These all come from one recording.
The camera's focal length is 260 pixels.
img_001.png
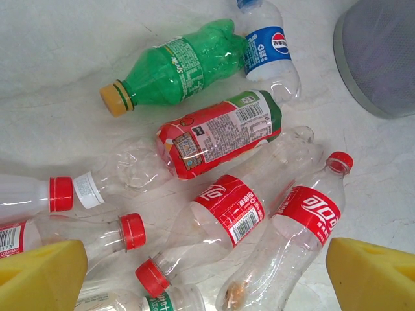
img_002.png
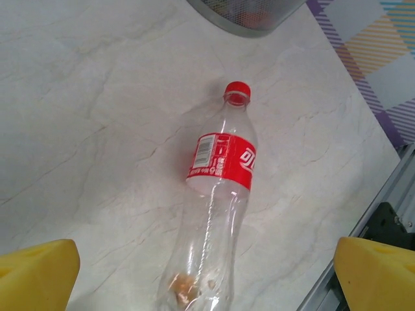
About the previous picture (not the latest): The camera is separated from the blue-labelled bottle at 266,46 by two hundred eighty-eight millimetres.
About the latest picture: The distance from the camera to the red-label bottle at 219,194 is two hundred twenty-one millimetres.
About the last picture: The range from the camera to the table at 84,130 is two hundred thirty-seven millimetres.
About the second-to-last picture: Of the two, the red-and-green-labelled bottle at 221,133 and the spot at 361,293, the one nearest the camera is the spot at 361,293.
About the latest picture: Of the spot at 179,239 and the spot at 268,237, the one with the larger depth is the spot at 268,237.
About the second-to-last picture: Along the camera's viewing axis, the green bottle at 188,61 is two hundred forty millimetres out.
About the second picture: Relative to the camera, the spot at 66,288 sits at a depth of eighty-six millimetres.
